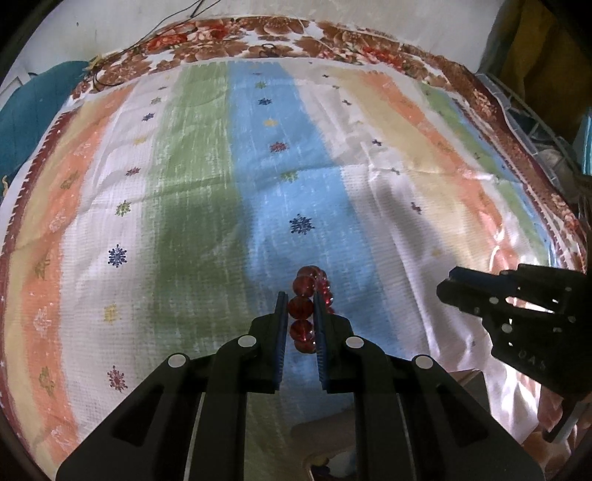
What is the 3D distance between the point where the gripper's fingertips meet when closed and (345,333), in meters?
0.047

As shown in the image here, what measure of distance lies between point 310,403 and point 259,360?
0.374ft

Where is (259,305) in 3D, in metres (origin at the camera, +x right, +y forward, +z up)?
(-0.033, 0.177, -0.049)

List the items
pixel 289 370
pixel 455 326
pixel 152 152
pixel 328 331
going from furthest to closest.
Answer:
pixel 152 152 > pixel 455 326 > pixel 289 370 > pixel 328 331

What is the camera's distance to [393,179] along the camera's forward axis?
0.259m

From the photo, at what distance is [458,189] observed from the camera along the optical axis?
28.4 centimetres

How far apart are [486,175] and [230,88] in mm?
526

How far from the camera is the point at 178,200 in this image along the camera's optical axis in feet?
0.679

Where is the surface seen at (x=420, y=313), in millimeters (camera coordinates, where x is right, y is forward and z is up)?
(115, 190, -67)

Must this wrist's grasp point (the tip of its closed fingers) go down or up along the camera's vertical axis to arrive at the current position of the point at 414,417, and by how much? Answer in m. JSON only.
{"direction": "down", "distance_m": 0.019}

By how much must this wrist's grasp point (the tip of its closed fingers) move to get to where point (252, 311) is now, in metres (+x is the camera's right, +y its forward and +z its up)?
(-0.038, 0.043, -0.019)

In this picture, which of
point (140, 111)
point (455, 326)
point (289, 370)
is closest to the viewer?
point (289, 370)

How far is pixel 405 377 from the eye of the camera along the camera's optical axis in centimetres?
6.2

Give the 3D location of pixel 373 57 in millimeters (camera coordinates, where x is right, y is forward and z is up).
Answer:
(227, 500, 581)

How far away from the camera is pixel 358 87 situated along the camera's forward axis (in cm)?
38.5

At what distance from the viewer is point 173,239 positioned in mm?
188

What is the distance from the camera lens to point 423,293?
7.81 inches

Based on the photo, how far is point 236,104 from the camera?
292 mm

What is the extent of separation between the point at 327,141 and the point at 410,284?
0.201 m

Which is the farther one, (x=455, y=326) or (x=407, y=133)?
(x=407, y=133)

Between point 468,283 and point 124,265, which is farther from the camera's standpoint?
point 124,265

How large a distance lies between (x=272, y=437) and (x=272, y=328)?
0.118 metres

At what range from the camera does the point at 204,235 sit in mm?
196

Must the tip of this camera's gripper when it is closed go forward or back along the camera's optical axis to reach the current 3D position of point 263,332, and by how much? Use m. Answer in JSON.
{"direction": "back", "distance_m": 0.044}

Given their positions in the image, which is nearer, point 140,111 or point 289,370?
point 289,370

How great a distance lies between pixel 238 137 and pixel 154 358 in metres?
0.260

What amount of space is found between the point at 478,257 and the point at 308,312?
0.858 ft
